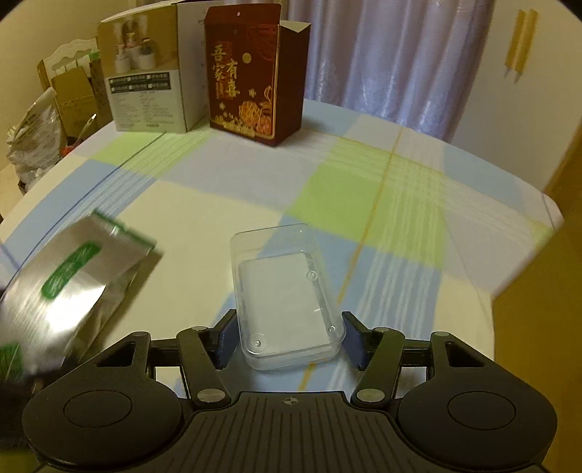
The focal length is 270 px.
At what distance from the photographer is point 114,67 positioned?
9.64 inches

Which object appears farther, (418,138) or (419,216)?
(418,138)

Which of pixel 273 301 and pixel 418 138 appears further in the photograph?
pixel 418 138

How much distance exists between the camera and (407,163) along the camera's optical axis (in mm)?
307

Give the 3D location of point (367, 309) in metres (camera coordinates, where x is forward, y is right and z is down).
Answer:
(0.180, 0.053, 0.039)

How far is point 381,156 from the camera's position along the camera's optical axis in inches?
12.22

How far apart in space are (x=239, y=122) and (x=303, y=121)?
101mm

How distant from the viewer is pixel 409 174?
291mm

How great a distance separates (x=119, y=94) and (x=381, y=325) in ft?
1.37

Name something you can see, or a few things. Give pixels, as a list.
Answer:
- clear tray [285,295]

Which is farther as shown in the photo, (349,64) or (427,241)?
(349,64)

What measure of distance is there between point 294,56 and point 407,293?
0.847ft

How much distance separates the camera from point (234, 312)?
0.14 meters

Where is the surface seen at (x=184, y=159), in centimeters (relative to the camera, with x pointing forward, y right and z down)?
(27.8, -11.9, -10.4)

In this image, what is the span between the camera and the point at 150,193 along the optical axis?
0.24 m

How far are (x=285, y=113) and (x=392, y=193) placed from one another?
0.491 feet

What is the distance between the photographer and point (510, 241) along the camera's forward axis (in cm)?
23.8

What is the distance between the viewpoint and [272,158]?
0.936ft
